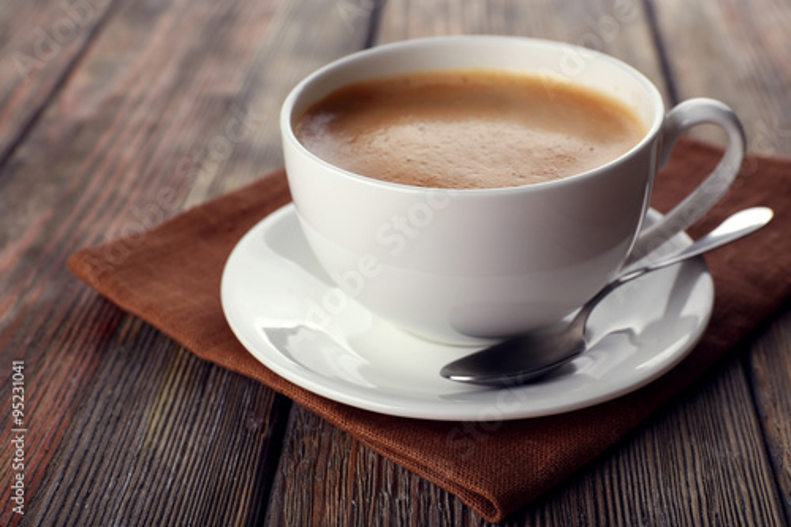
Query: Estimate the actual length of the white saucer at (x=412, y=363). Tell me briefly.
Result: The longest side of the white saucer at (x=412, y=363) is approximately 132 mm.
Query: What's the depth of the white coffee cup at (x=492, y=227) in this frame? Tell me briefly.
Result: From the lens, the white coffee cup at (x=492, y=227) is about 361 mm away.
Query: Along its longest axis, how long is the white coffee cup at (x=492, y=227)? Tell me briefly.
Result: Judging from the image, the white coffee cup at (x=492, y=227) is about 122 mm long.
